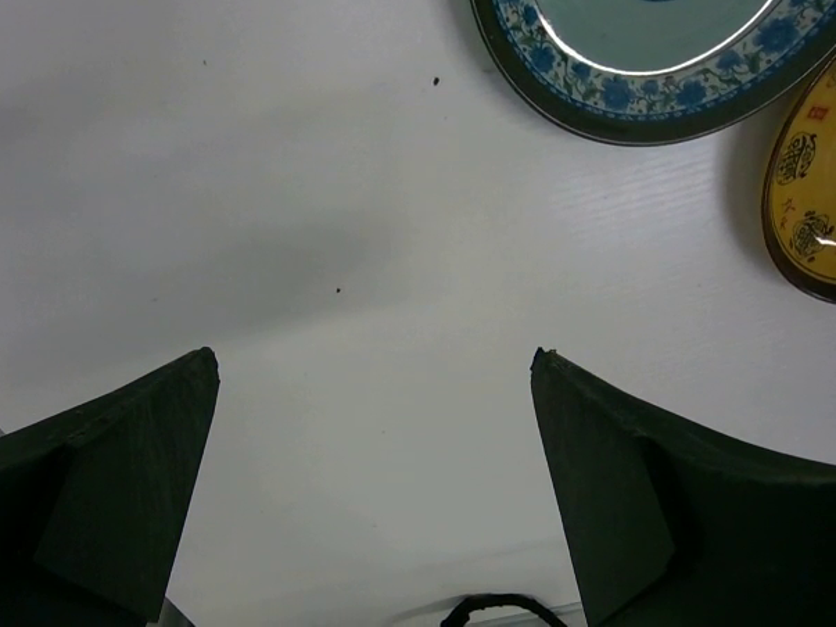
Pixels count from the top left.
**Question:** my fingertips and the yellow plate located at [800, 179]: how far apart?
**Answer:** ~21.5 centimeters

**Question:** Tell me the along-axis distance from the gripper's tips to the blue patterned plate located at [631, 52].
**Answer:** ~12.2 centimeters

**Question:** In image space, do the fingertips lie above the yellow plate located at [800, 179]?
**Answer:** no

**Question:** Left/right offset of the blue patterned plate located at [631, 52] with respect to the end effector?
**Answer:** 9.8 centimeters right

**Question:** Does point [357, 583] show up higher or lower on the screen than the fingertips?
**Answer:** lower

